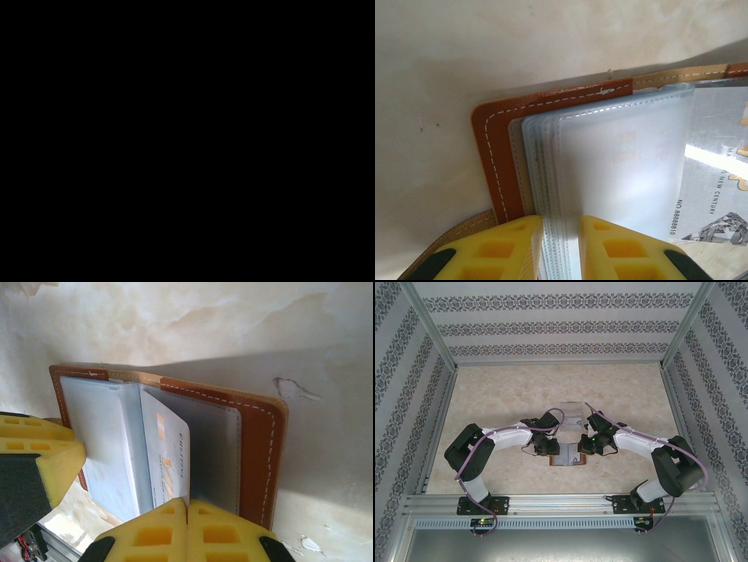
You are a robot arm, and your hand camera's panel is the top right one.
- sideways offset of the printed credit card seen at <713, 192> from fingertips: Right: 7 centimeters.
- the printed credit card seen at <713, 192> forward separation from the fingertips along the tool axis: 2 centimeters.
